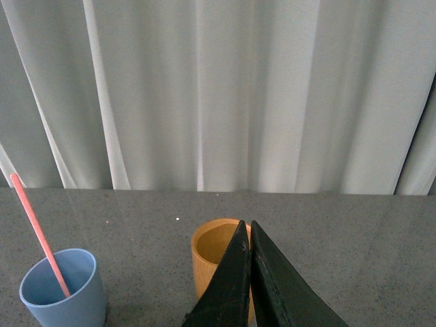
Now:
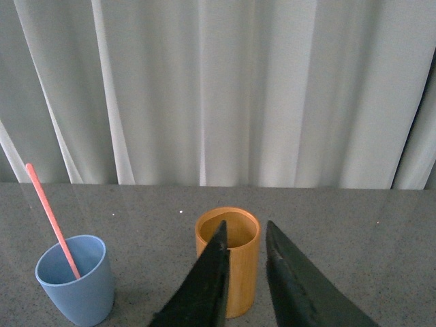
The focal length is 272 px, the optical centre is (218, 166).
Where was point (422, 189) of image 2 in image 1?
[426, 194]
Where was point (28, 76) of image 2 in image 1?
[18, 78]
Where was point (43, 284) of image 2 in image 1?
[28, 305]
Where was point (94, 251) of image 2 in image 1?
[84, 265]
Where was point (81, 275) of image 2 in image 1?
[71, 293]
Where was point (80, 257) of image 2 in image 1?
[70, 272]
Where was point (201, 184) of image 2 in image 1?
[198, 189]
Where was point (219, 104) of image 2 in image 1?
[217, 107]
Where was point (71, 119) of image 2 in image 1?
[63, 122]
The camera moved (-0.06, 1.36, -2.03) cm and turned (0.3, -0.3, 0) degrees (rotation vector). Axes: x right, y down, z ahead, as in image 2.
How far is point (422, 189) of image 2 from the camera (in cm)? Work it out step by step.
In image 1: (426, 194)
Lens distortion: small
Without the rotation = (426, 194) rotated by (-0.3, 0.3, 0) degrees = (428, 196)
Parallax in y = 196 − 189 = 7 px, too small to triangulate
Estimated depth ≈ 63.6 cm
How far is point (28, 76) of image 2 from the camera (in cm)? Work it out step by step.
In image 1: (18, 78)
Lens distortion: small
Without the rotation = (18, 78) rotated by (-0.3, 0.3, 0) degrees = (21, 80)
Parallax in x = 21 − 28 = -7 px, too small to triangulate
Estimated depth ≈ 56.2 cm
